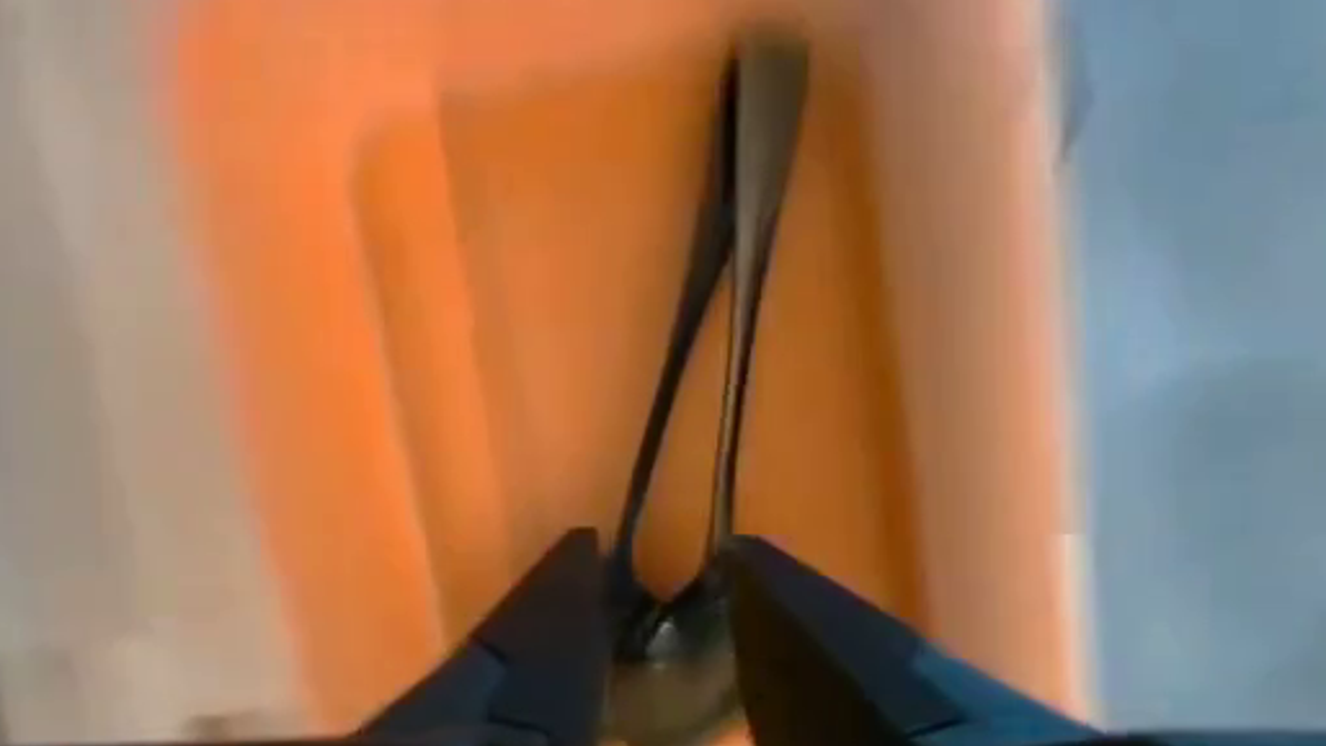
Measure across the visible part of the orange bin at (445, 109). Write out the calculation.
Real size ≈ 17.5 cm
Edge pixels: (224, 346), (1060, 320)
Size in the image = √((1060 - 224)² + (346 - 320)²) = 836 px
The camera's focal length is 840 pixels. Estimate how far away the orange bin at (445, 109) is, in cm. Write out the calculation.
Distance from the camera = focal length · real size / size in the image = 840 · 17.5 / 836 = 17.6 cm
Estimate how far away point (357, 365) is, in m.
0.197
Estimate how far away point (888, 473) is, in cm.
19.6
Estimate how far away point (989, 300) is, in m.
0.148
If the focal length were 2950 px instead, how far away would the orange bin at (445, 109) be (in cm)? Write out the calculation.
Distance from the camera = focal length · real size / size in the image = 2950 · 17.5 / 836 = 61.8 cm
